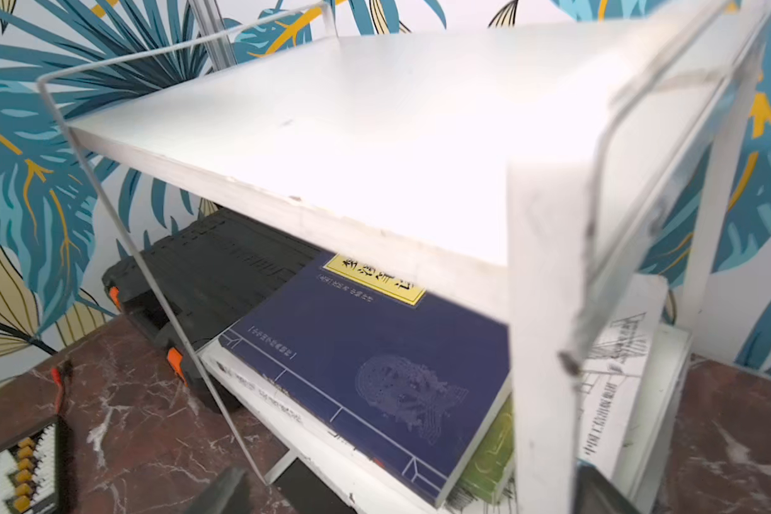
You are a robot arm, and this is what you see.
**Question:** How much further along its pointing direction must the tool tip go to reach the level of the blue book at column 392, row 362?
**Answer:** 0.129 metres

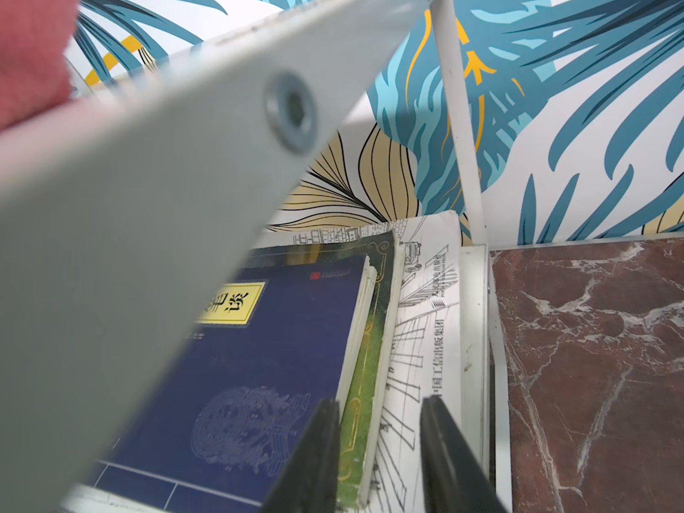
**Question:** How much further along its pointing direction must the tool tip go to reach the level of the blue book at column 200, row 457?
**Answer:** 0.028 metres

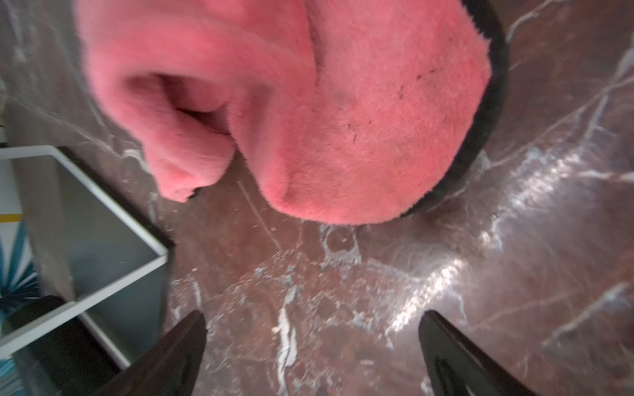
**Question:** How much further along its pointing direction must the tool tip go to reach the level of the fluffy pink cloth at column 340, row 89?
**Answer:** 0.065 metres

